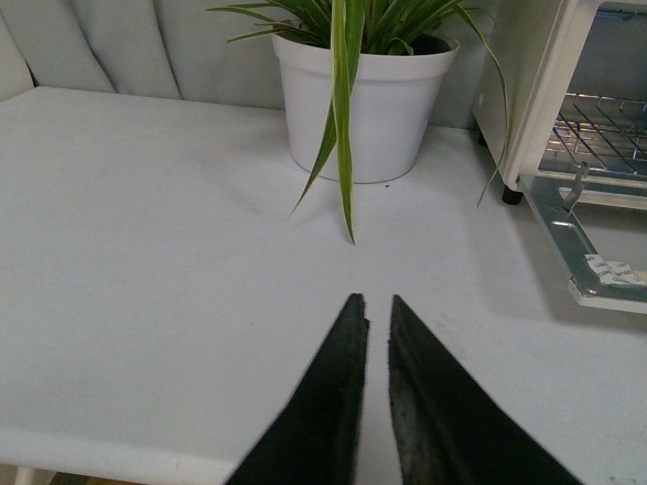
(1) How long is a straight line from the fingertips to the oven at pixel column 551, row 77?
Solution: 32.4 centimetres
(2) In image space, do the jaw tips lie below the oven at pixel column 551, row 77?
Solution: yes
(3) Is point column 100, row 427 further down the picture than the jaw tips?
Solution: yes
